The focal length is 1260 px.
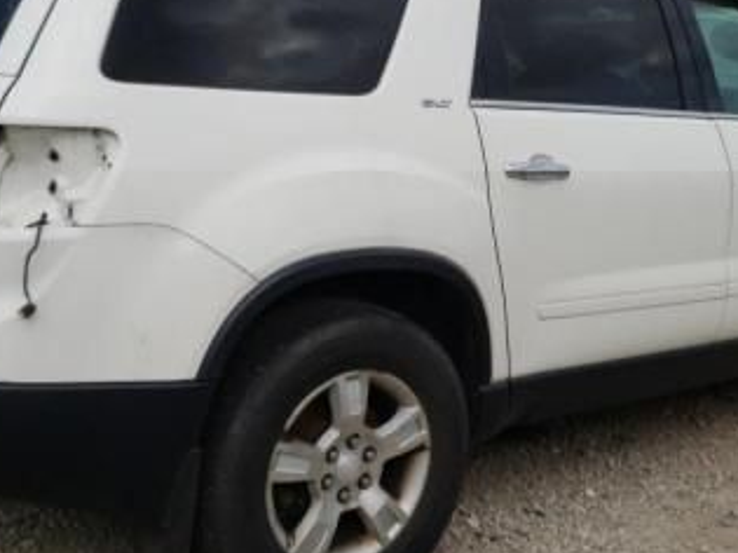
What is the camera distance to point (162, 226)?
9.26 feet

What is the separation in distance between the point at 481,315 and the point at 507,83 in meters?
0.67

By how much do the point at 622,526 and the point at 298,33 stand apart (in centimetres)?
191

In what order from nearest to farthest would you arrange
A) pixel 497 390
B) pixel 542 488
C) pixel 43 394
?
pixel 43 394 → pixel 497 390 → pixel 542 488

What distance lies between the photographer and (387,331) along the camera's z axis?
3225mm

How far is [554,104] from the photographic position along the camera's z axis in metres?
3.69

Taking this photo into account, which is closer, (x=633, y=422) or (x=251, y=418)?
(x=251, y=418)

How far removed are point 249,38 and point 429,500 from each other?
1.31 meters

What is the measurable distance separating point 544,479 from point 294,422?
146 centimetres

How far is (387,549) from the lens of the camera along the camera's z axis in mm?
3340

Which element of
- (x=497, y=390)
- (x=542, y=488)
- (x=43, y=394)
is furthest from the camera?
(x=542, y=488)

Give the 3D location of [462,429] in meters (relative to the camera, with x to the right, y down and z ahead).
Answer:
(0.25, 0.41, 3.44)

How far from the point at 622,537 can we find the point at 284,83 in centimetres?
183

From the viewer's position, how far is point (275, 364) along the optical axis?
9.98ft

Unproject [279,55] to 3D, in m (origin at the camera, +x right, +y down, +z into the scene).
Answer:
(-0.22, -0.55, 3.11)

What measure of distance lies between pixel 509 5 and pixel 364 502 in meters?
1.48

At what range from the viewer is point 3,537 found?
381 cm

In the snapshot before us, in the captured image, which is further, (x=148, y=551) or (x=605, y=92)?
(x=605, y=92)

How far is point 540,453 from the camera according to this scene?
4.59m

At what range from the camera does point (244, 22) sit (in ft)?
10.1

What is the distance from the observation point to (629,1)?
4.02 meters

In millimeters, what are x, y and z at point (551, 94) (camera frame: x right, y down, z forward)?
(541, -538, 3701)
